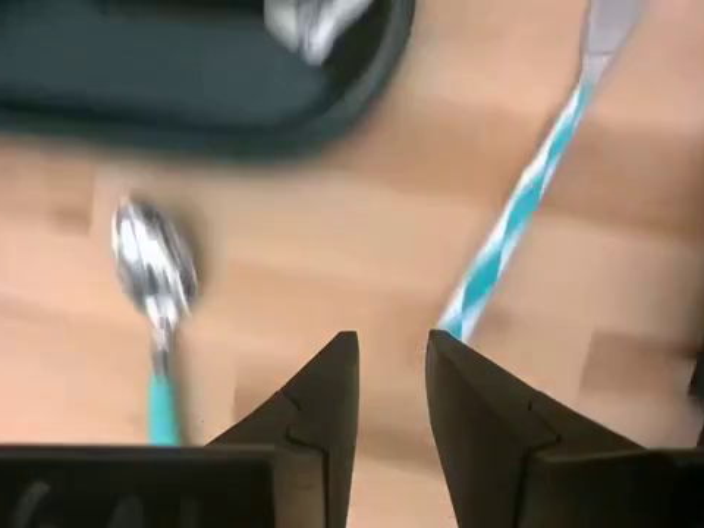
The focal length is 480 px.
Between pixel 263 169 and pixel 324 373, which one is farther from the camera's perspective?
pixel 263 169

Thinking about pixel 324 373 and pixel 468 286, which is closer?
pixel 324 373

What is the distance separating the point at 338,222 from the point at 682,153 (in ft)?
0.485

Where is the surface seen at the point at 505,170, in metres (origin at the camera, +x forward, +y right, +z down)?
(0.206, 0.066, -0.040)

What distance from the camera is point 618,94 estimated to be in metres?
0.196

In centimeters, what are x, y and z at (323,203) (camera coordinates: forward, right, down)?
(21.6, -1.3, -2.8)

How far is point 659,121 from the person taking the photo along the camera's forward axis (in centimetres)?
19.7

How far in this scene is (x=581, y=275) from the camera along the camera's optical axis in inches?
8.32

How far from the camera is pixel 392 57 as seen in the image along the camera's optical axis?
185 mm

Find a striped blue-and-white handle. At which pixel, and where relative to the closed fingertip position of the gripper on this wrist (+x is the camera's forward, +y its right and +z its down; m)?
(521, 206), offset (0.097, 0.064, -0.044)

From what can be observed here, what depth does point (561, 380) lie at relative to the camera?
0.221 meters

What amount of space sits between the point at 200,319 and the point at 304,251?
0.205 ft

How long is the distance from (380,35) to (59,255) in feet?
0.602

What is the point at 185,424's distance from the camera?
0.793 feet

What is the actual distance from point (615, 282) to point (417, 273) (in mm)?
87

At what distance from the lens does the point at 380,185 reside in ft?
0.696

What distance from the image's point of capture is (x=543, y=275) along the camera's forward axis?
0.213 meters

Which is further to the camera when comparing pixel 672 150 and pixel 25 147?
pixel 25 147
